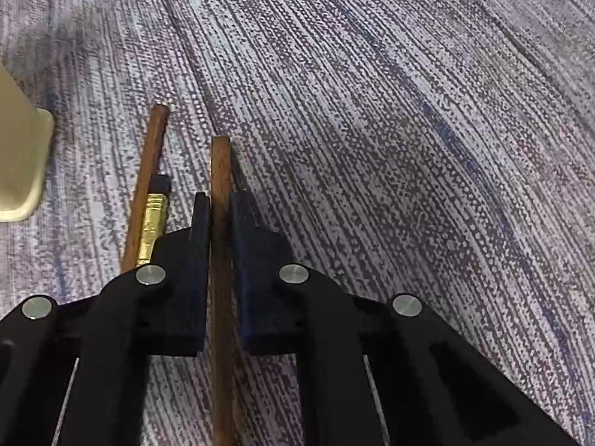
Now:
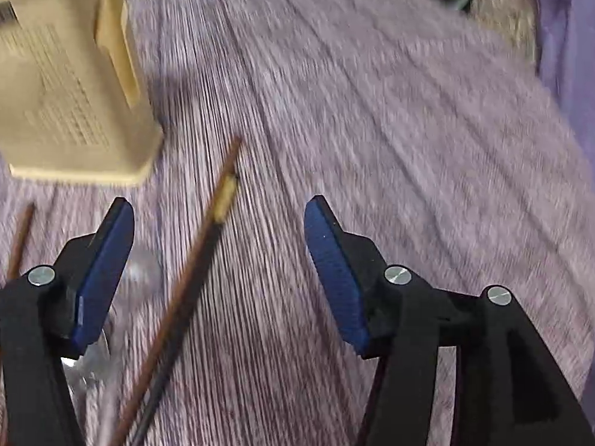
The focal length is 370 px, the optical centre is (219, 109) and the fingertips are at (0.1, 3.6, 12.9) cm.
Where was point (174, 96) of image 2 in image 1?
[66, 59]
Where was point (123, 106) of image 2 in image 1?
out of view
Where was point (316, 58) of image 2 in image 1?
out of view
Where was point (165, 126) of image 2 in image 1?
[56, 111]
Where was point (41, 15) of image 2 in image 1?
out of view
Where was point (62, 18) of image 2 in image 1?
out of view
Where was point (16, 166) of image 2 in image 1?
out of view
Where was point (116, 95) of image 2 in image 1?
out of view
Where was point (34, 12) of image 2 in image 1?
out of view
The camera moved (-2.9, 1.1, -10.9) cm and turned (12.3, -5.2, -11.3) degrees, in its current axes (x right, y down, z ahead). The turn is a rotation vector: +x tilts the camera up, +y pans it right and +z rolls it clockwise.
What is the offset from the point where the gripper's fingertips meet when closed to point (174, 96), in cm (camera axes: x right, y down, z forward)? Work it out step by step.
Same point in image 1: (66, 59)
Lens distortion: too large to triangulate
Depth by eye ≈ 32.7 cm
Right of the camera = (x - centre x) · depth / focal length = (174 - 219) · 32.7 / 370 = -4.0 cm
Down from the camera = (y - centre y) · depth / focal length = (96 - 109) · 32.7 / 370 = -1.1 cm
From the fingertips = (right, down, depth) - fingertips = (-4.0, -1.1, 32.7) - (0.1, 3.6, 12.9) = (-4.1, -4.7, 19.8) cm
Between the fingers? no
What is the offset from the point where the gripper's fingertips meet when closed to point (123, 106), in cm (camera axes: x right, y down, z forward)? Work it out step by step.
Same point in image 1: out of view, so can't triangulate
Depth by eye ≈ 22.5 cm
Right of the camera ≈ -6.0 cm
Down from the camera ≈ -0.2 cm
From the fingertips = (right, down, depth) - fingertips = (-6.0, -0.2, 22.5) - (0.1, 3.6, 12.9) = (-6.1, -3.8, 9.6) cm
Between the fingers? no
